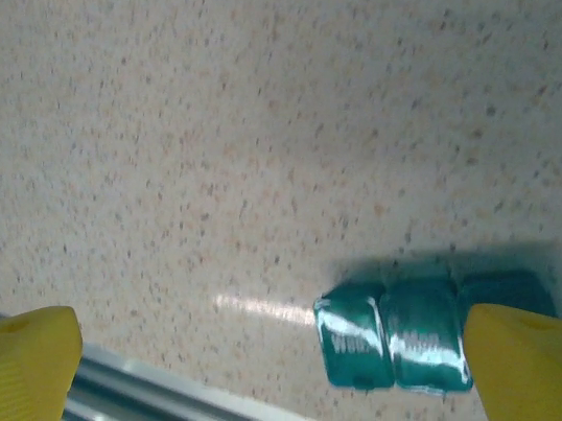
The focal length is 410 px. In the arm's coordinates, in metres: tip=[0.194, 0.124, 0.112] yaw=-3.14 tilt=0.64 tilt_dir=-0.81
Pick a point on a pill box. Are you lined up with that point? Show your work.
Pill box: pixel (394, 337)
Spot straight below the gripper: (375, 248)
Gap right in the picture ≈ 0.013 m
Gap up in the picture ≈ -0.031 m
Picture right, in the arm's axes = (cos(yaw), sin(yaw)) = (cos(-3.14), sin(-3.14)) = (-1.000, -0.002)
Picture up, in the arm's axes = (-sin(yaw), cos(yaw)) = (0.002, -1.000)
Move = gap right * picture right + gap up * picture up = 0.013 * (-1.000, -0.002) + (-0.031) * (0.002, -1.000) = (-0.013, 0.031) m
New position = tip + move = (0.194, 0.124) + (-0.013, 0.031) = (0.181, 0.155) m
Length of the move = sqrt((-0.013)^2 + 0.031^2) = 0.034 m
Lined up (within 0.02 m)? 0.034 >= 0.02, so no
